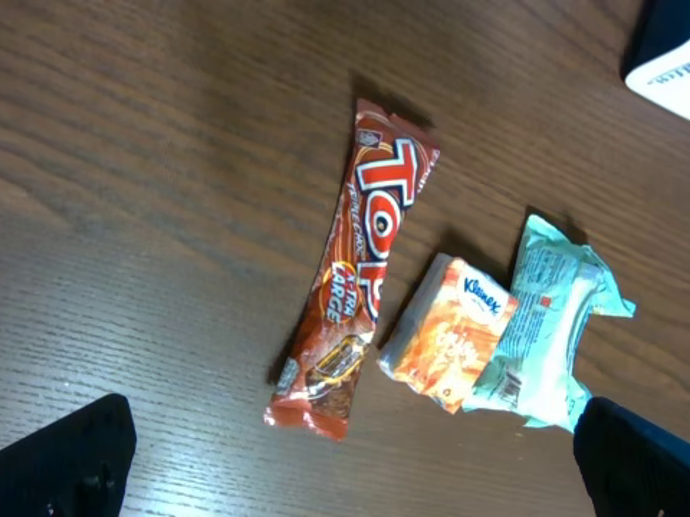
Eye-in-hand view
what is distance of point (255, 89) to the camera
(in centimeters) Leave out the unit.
23.4
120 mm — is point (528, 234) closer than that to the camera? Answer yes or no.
no
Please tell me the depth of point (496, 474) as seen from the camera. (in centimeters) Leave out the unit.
30.9
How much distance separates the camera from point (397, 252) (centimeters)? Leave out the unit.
26.7
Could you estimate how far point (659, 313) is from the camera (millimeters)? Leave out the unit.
330
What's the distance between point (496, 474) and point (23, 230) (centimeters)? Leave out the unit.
31.0
